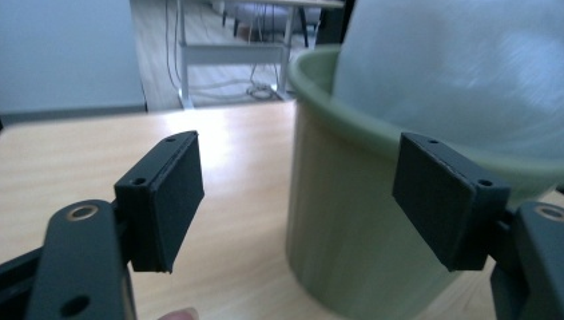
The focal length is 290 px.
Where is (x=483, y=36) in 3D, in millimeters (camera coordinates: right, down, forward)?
(130, -80, 186)

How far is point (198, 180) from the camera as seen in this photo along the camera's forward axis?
102mm

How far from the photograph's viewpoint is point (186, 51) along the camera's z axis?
177.7 cm

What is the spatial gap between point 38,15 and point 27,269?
5.793 feet

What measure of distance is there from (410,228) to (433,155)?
11.3cm

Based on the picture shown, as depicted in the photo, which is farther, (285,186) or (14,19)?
(14,19)

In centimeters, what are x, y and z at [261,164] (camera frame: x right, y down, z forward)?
(-3.2, 0.6, 45.2)

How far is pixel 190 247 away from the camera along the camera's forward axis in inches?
12.13

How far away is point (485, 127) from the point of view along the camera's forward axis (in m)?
0.188

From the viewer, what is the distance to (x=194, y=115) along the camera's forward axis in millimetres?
555

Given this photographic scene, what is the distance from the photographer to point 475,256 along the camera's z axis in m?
0.075

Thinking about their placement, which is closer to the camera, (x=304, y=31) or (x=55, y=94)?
(x=55, y=94)

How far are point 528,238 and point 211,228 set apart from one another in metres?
0.310

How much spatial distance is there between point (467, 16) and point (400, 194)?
158 mm

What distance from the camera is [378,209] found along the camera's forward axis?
182 mm

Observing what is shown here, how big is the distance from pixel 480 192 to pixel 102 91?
1.904 meters

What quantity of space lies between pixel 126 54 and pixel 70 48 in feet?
0.816

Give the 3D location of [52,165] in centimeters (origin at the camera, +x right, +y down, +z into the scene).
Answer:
(-30.9, 0.7, 38.7)

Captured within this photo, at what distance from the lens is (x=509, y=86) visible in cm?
18.1

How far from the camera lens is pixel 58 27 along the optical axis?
1.363 metres

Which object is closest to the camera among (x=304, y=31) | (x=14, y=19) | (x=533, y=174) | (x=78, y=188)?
(x=533, y=174)

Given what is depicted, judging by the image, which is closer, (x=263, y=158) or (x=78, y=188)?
(x=78, y=188)

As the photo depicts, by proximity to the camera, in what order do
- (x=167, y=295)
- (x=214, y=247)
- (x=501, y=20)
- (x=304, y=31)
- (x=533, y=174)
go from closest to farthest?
(x=533, y=174) → (x=501, y=20) → (x=167, y=295) → (x=214, y=247) → (x=304, y=31)
